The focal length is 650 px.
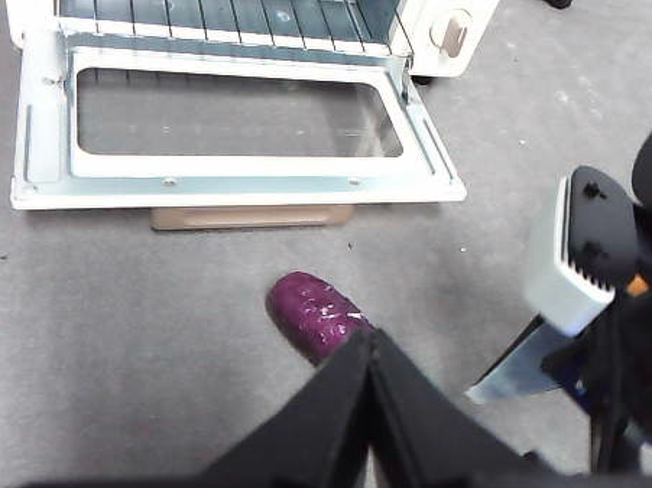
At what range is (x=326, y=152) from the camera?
0.527 meters

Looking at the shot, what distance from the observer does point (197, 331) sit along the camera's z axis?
0.406 metres

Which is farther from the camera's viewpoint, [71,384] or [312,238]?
[312,238]

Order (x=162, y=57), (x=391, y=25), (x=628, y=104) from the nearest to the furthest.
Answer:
(x=162, y=57) < (x=391, y=25) < (x=628, y=104)

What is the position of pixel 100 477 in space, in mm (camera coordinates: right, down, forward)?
(-113, 117, 345)

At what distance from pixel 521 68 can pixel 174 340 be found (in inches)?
18.50

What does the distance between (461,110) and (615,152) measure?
0.160 meters

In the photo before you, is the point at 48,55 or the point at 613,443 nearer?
the point at 613,443

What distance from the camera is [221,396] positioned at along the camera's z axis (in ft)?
1.262

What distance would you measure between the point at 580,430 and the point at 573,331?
203 mm

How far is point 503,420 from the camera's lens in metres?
0.416

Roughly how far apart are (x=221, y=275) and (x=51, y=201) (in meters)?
0.111

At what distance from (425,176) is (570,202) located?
214mm

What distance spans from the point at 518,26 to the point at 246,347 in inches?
20.47

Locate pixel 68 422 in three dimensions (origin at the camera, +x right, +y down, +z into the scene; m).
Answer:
(-0.134, 0.093, 0.358)

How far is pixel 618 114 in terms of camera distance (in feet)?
2.177

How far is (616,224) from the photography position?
0.252 meters

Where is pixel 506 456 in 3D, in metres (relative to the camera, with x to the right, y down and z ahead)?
(0.023, 0.027, 0.082)

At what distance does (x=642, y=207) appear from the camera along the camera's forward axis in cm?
25.0

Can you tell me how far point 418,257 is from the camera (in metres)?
0.482

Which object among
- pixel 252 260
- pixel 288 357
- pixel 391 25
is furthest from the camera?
pixel 391 25

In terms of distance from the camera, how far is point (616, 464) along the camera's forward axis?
9.98 inches
